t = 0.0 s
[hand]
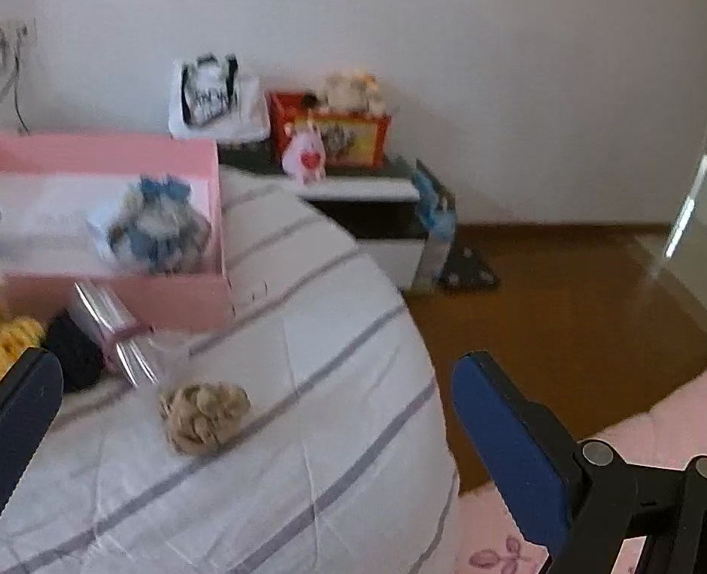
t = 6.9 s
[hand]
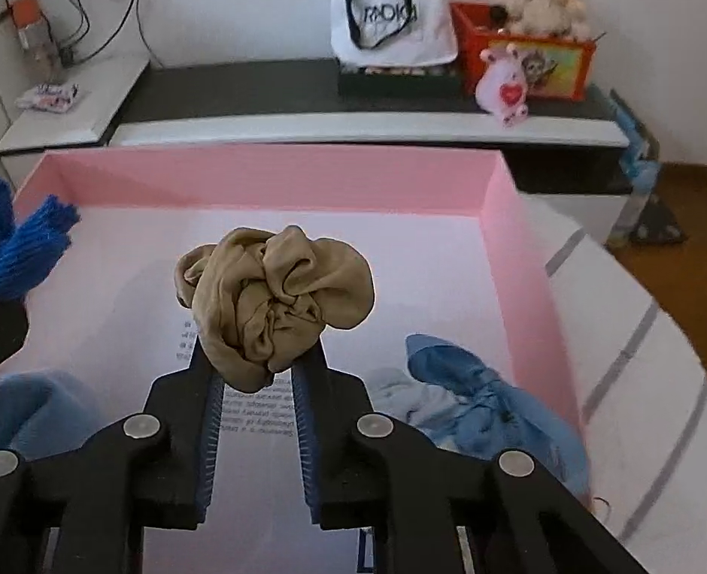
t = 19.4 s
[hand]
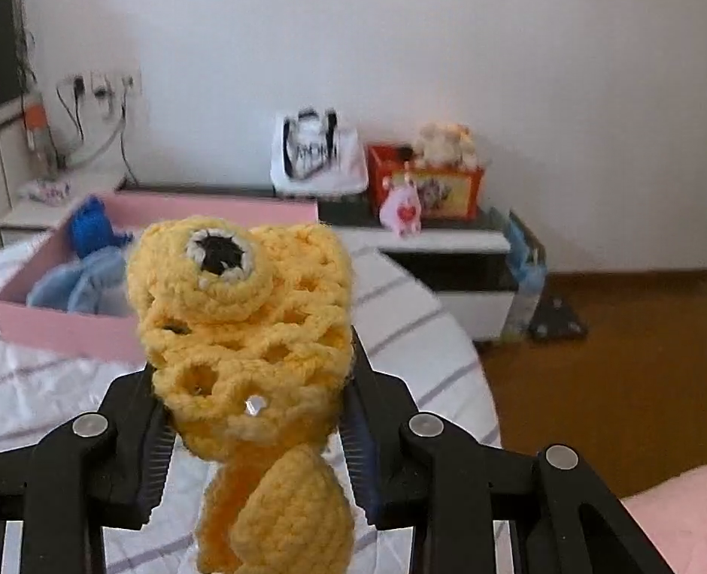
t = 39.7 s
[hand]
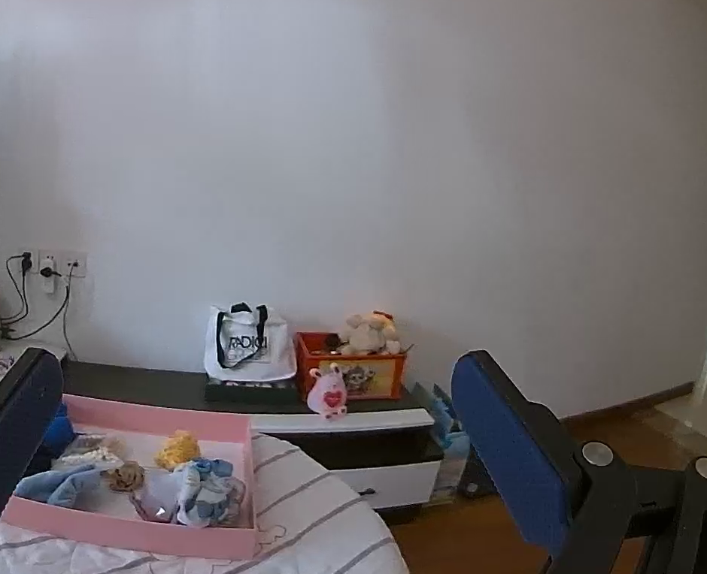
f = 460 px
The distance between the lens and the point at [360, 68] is 148.3 cm.
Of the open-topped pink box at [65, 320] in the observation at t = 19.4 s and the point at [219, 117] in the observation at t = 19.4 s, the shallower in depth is the open-topped pink box at [65, 320] in the observation at t = 19.4 s.
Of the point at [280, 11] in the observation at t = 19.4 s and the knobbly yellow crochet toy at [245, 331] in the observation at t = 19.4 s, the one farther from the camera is the point at [280, 11] in the observation at t = 19.4 s.
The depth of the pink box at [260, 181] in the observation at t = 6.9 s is 26.3 cm.
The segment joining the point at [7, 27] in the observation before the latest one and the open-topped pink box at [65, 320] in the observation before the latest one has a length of 131.5 cm.
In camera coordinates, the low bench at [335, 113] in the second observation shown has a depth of 93.6 cm.
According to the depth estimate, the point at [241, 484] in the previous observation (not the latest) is 9.4 cm from the camera.
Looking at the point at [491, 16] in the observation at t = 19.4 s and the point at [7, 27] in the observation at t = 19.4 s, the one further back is the point at [491, 16] in the observation at t = 19.4 s.
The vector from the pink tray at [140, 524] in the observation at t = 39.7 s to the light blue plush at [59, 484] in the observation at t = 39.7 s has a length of 9.7 cm.
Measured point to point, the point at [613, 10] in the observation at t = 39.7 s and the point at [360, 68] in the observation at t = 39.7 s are 149.6 cm apart.
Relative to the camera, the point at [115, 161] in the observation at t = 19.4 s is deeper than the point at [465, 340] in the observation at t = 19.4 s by 92.4 cm.
